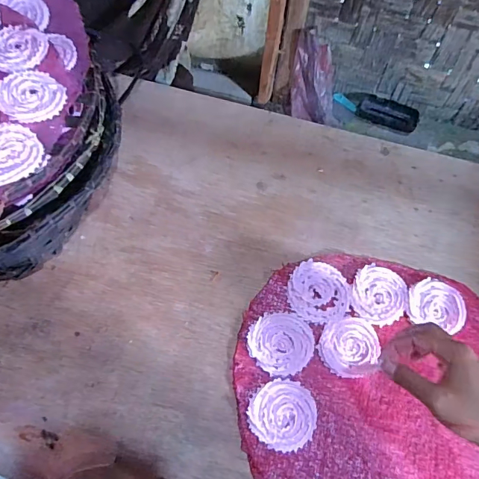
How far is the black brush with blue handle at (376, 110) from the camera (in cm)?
81.1
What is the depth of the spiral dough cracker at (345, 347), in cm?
50.9
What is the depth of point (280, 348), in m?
0.506
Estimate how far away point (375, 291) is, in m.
0.542
